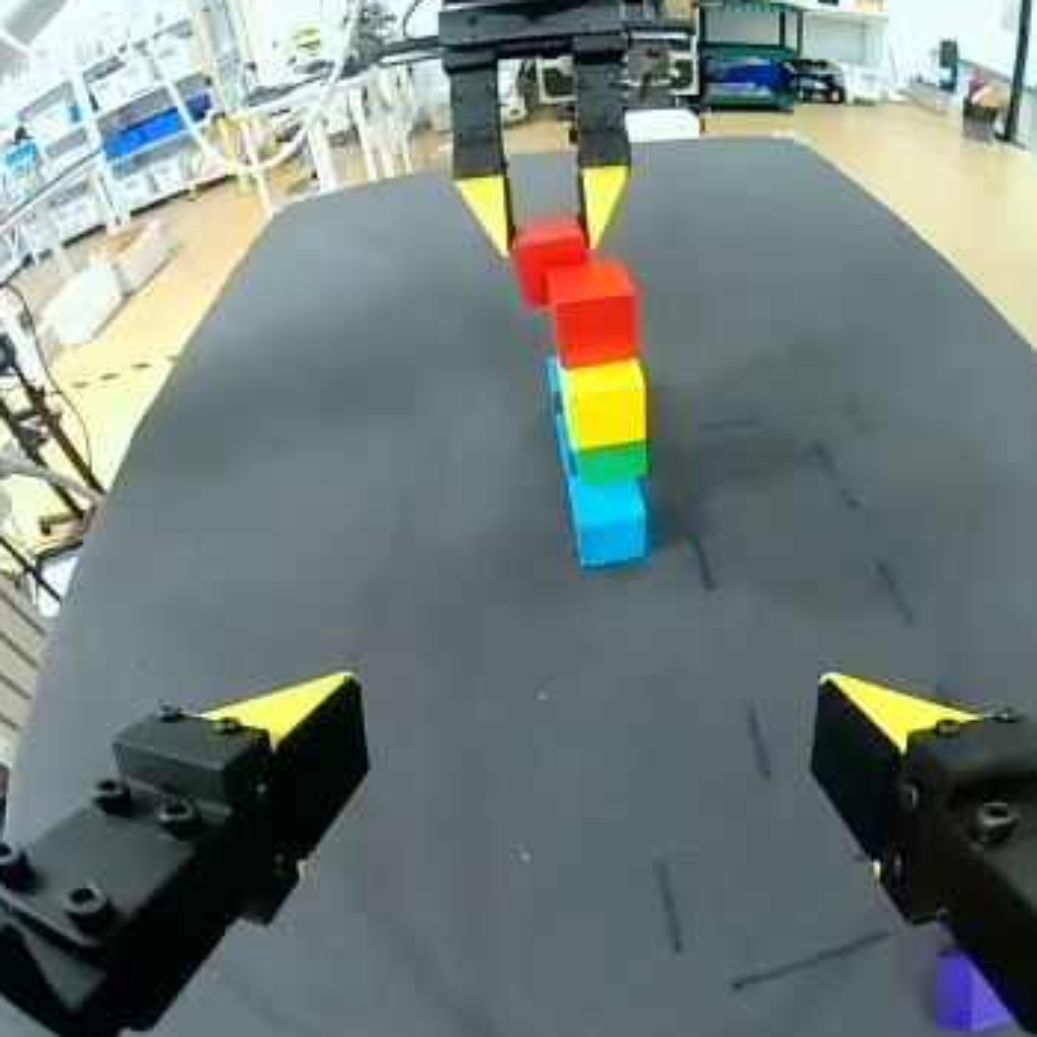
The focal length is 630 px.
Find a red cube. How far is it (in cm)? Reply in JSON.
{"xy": [588, 300], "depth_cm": 22.0}
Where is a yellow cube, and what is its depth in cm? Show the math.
Position in the image: (602, 395)
Opposite edges: (600, 366), (612, 445)
Size in the image = √((612 − 600)² + (445 − 366)²) = 80 px
Actual size ≈ 3.2 cm
Depth = focal length × actual size / size in the image = 630 × 3.2 / 80 = 25.2 cm
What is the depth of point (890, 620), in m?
0.25
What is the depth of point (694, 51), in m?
3.17
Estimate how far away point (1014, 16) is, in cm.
280.2
